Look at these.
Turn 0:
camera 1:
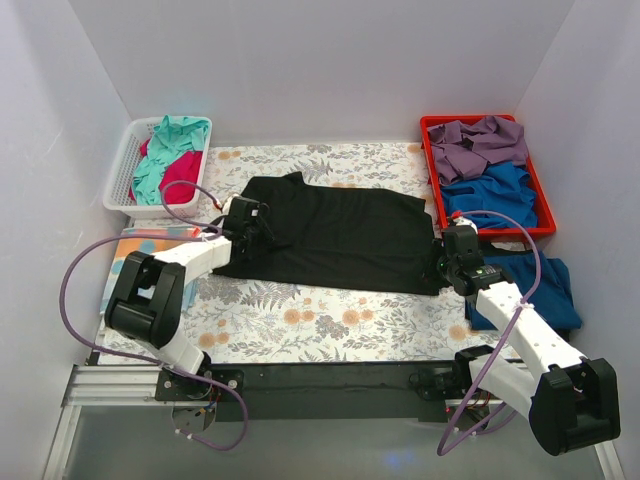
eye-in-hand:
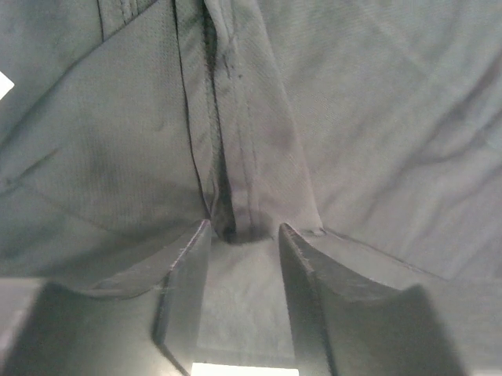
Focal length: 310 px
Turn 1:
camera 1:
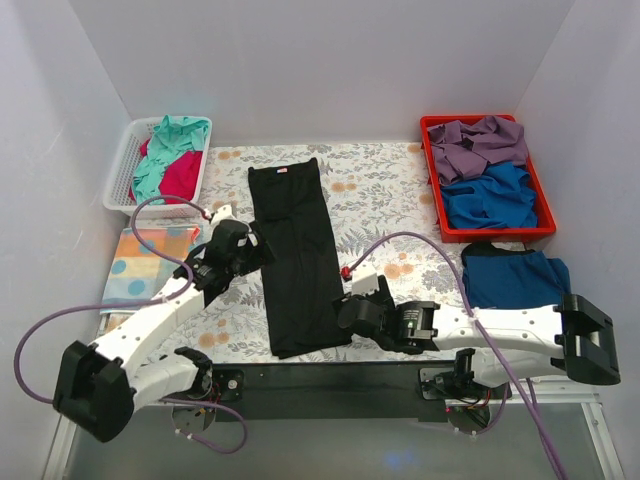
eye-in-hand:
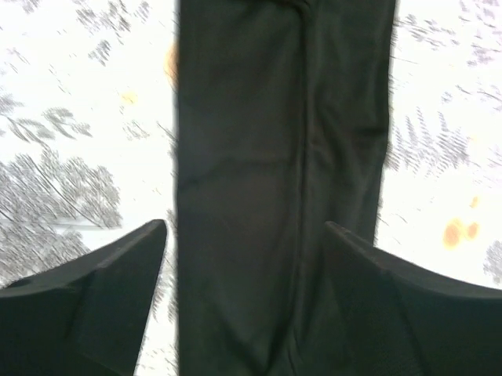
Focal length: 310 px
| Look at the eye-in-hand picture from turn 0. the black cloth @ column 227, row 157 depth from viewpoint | 16.0 cm |
